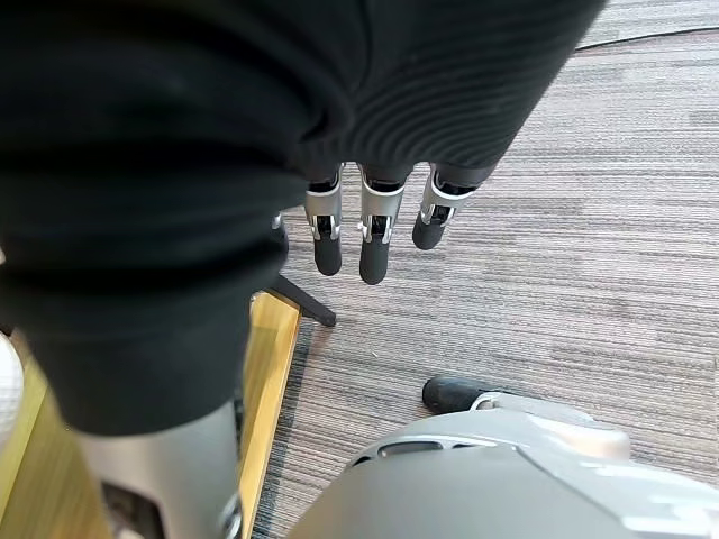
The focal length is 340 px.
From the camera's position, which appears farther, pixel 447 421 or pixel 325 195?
pixel 447 421

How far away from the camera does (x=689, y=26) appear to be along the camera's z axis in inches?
22.26

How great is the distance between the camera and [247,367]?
50.9cm

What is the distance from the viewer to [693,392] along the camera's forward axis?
0.430m

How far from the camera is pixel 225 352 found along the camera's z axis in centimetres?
5.9

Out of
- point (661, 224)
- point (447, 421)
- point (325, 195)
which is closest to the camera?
point (325, 195)

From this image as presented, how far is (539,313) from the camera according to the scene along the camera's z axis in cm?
51.2

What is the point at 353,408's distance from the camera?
0.554m

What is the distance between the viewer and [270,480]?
562 millimetres

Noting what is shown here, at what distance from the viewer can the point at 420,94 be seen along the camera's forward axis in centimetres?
5.5

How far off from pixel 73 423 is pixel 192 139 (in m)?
0.048

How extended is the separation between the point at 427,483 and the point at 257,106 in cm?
10.1

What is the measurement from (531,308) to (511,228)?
0.137 metres

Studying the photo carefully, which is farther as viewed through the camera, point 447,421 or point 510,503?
point 447,421

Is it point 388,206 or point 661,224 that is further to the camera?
point 661,224

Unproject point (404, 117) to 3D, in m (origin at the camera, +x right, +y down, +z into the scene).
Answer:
(0.010, -0.029, 0.060)

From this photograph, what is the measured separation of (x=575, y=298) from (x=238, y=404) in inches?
22.21

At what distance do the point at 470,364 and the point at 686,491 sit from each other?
0.432 m

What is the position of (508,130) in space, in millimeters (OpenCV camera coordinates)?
(35, -34, 75)

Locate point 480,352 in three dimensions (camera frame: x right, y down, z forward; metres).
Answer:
(0.200, 0.108, 0.521)

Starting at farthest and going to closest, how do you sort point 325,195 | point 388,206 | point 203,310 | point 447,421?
point 447,421, point 388,206, point 325,195, point 203,310

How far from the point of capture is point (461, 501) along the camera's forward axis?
0.088 m

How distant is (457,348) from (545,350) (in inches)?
4.82
